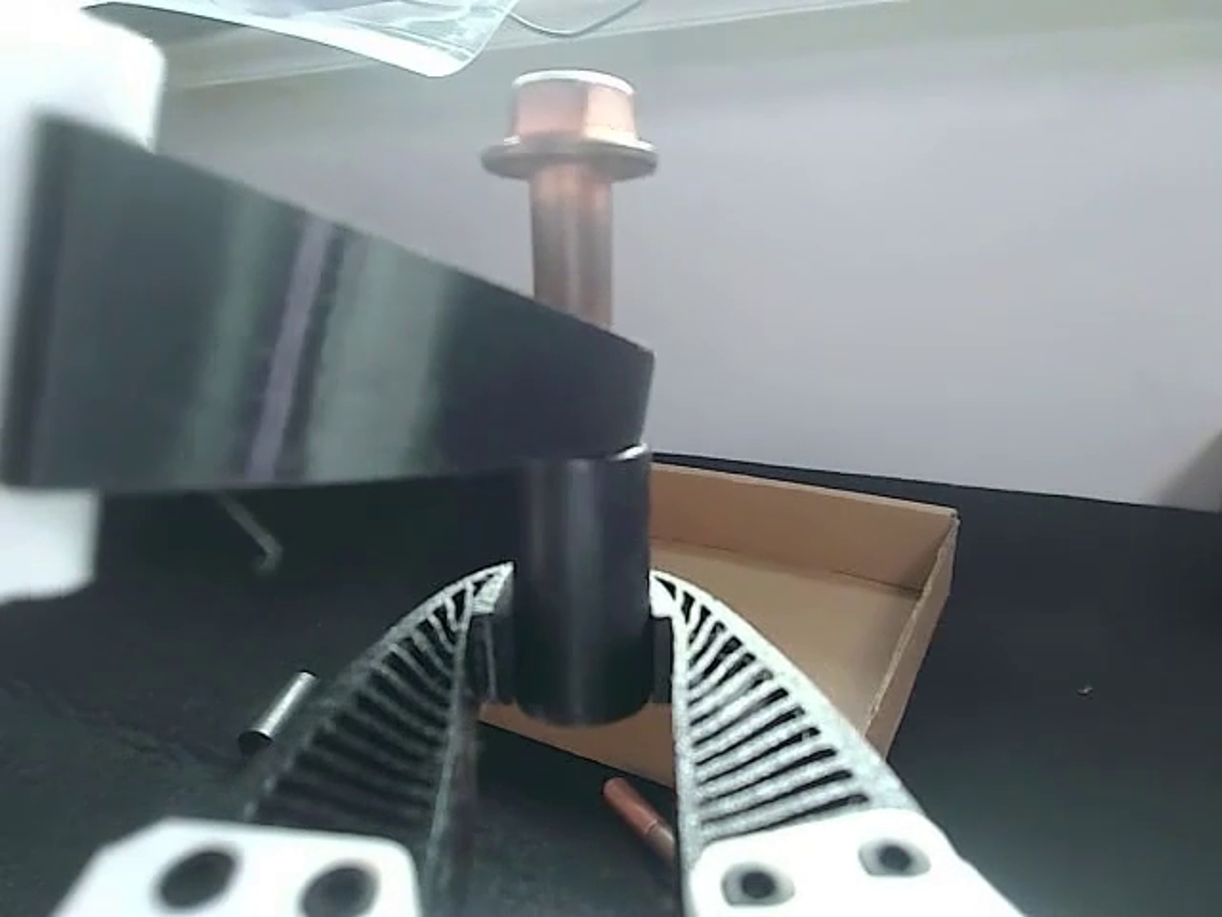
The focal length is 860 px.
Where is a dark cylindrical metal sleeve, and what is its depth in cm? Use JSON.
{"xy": [583, 660], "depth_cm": 11.6}
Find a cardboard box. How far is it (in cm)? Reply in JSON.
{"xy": [837, 574], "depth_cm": 40.4}
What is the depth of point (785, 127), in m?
0.46
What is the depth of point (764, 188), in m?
0.48
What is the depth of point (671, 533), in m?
0.45
